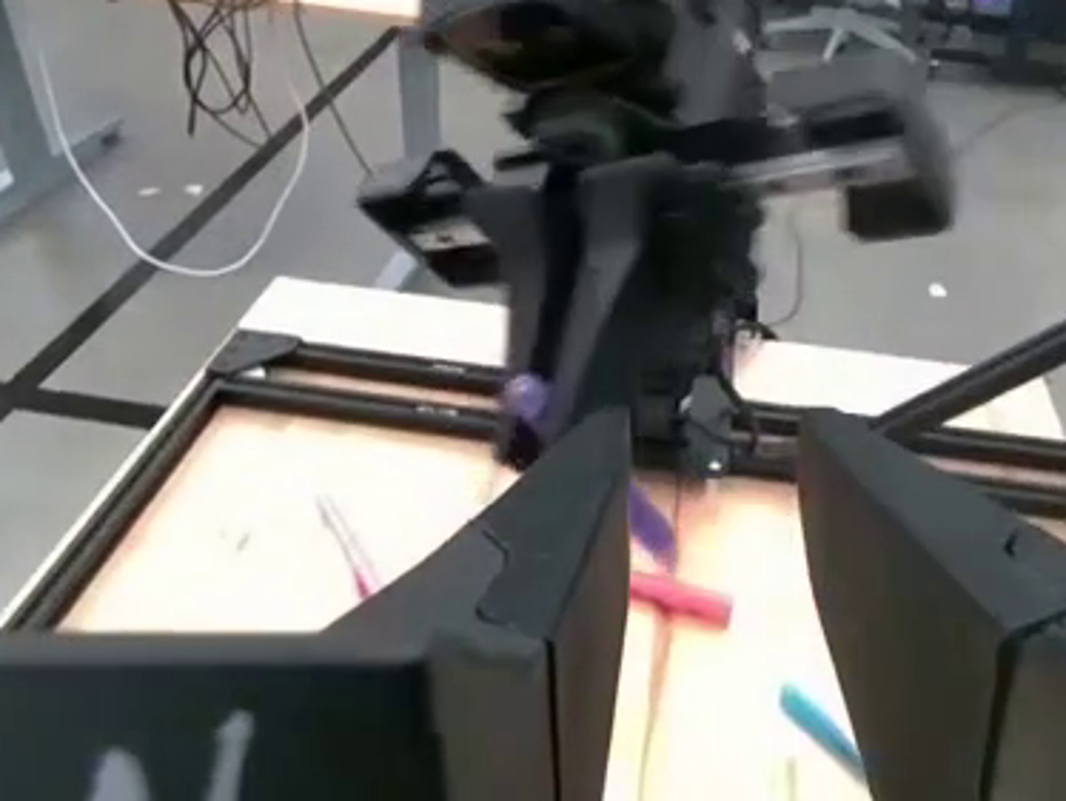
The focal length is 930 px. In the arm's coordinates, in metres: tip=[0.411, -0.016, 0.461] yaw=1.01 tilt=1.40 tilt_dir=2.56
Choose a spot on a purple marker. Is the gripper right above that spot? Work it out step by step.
Purple marker: pixel (525, 391)
Spot straight below the gripper: below the picture
Error right in the picture ≈ -0.033 m
Error up in the picture ≈ 0.111 m
Picture right, in the arm's axes = (cos(yaw), sin(yaw)) = (cos(1.01), sin(1.01)) = (0.532, 0.847)
Picture up, in the arm's axes = (-sin(yaw), cos(yaw)) = (-0.847, 0.532)
Move = error right × picture right + error up × picture up = -0.033 × (0.532, 0.847) + 0.111 × (-0.847, 0.532) = (-0.112, 0.031) m
Goal = tip + move = (0.411, -0.016) + (-0.112, 0.031) = (0.299, 0.015) m
Length of the move = √((-0.112)² + 0.031²) = 0.116 m
Lined up (within 0.02 m)? 0.116 ≥ 0.02, so no
